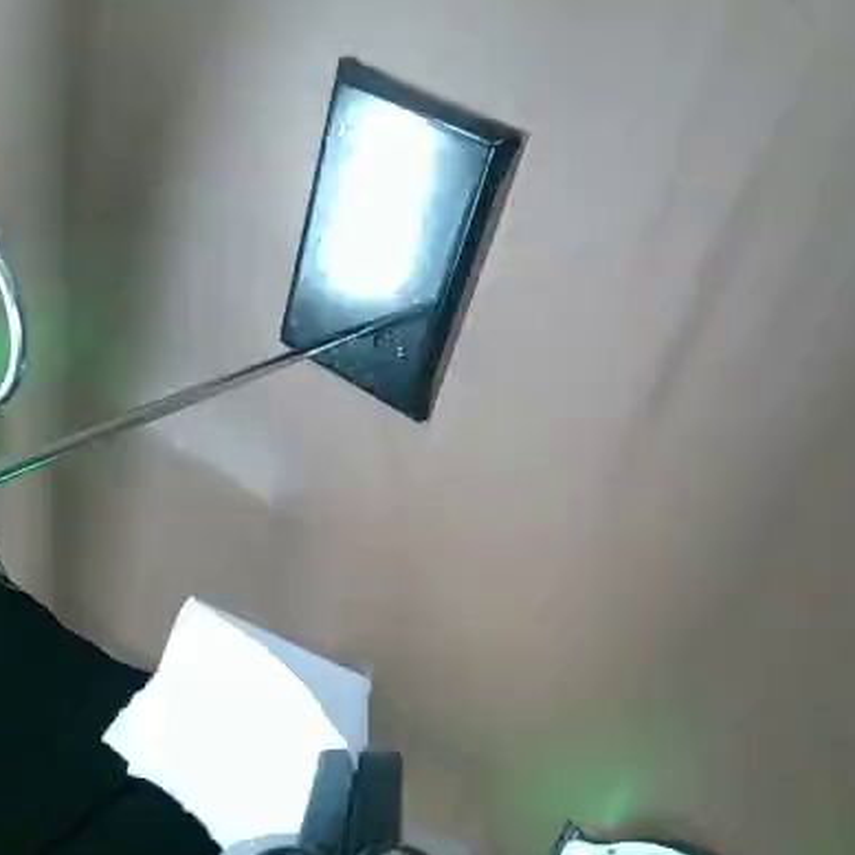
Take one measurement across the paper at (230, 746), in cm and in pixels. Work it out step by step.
Physical span ≈ 4.3 cm
Edge pixels: (190, 812), (293, 644)
Span in pixels = √((293 - 190)² + (812 - 644)²) = 197 px
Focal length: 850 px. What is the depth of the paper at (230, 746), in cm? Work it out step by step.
Depth = focal length · physical span / span in pixels = 850 · 4.3 / 197 = 18.6 cm
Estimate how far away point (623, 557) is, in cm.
58.5
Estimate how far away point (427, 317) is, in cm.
57.2
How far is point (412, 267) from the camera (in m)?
0.562
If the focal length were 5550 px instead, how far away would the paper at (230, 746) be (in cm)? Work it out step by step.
Depth = focal length · physical span / span in pixels = 5550 · 4.3 / 197 = 121.1 cm
